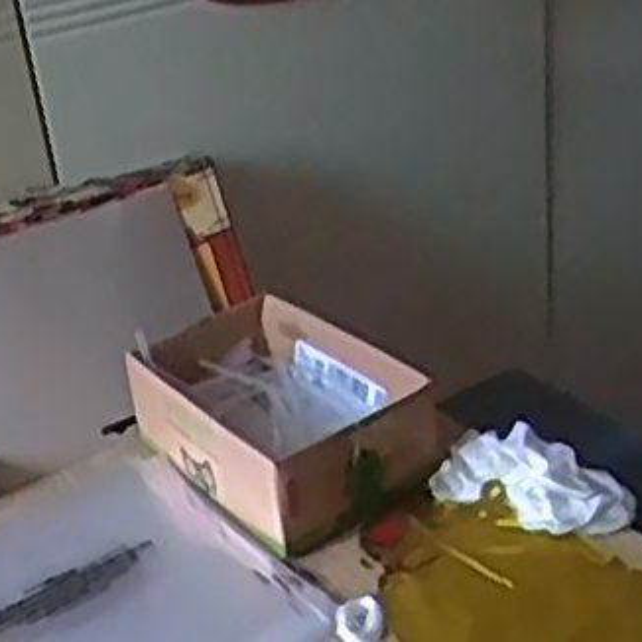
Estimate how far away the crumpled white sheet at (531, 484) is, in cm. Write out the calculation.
Edge pixels: (450, 449), (636, 509)
Physical size ~ 11.5 cm
Size in the image = sqrt((636 - 450)**2 + (509 - 449)**2) = 195 px
Focal length ~ 1170 px
Distance from the camera = focal length * physical size / size in the image = 1170 * 11.5 / 195 = 69.0 cm
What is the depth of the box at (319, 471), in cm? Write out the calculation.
Edge pixels: (190, 324), (395, 495)
Physical size ~ 17.8 cm
Size in the image = sqrt((395 - 190)**2 + (495 - 324)**2) = 267 px
Distance from the camera = focal length * physical size / size in the image = 1170 * 17.8 / 267 = 78.0 cm
